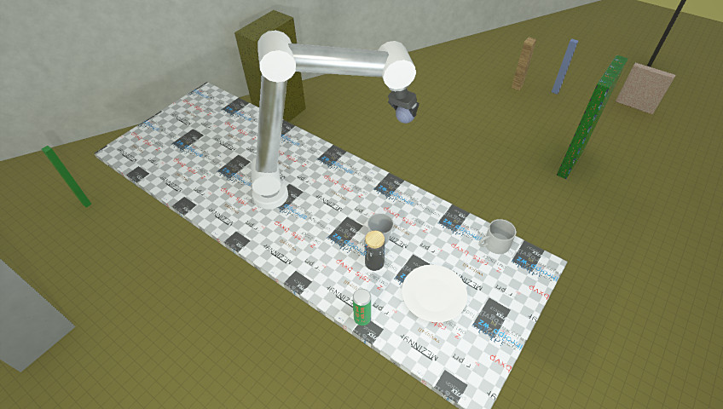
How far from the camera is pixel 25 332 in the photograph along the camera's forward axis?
2125 millimetres

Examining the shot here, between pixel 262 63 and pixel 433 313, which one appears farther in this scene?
pixel 433 313

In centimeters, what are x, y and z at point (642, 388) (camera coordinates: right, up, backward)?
(130.2, -85.1, -211.6)

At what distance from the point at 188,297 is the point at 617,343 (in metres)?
2.21

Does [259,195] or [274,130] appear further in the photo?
[259,195]

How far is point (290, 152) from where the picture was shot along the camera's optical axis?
185.7 centimetres

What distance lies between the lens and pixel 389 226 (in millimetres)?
1545

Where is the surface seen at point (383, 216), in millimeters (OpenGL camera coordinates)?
(73, -42, -1539)

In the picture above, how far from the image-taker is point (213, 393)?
213.0 centimetres

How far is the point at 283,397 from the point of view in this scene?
211.3cm

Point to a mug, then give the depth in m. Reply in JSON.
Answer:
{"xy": [501, 233], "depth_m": 1.563}

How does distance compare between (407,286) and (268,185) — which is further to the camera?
(268,185)

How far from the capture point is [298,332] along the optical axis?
2.32 metres

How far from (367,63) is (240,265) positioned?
5.369 ft

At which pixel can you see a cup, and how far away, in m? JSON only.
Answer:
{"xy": [381, 225], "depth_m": 1.566}

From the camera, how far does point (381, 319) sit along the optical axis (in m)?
1.37

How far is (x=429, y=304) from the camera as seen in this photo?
1400mm

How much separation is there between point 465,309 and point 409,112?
65.1cm

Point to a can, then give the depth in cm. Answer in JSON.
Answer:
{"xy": [361, 307], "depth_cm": 127.0}

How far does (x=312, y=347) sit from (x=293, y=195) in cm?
93.2

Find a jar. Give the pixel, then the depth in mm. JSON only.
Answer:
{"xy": [374, 250], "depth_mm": 1392}
